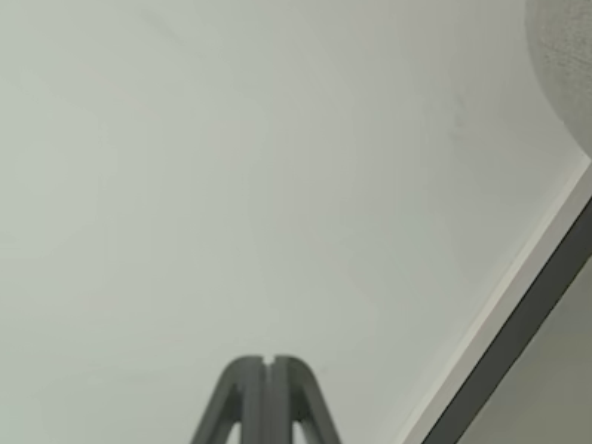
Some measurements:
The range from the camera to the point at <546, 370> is 0.749 meters.
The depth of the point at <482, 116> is 0.684 meters.
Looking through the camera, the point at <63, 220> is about 0.653 meters away.
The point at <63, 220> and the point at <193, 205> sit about 0.117 meters from each other.
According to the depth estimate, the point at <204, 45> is 0.619 meters from the camera.
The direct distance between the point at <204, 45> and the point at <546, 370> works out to 0.467 meters.
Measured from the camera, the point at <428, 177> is 0.698 meters away.
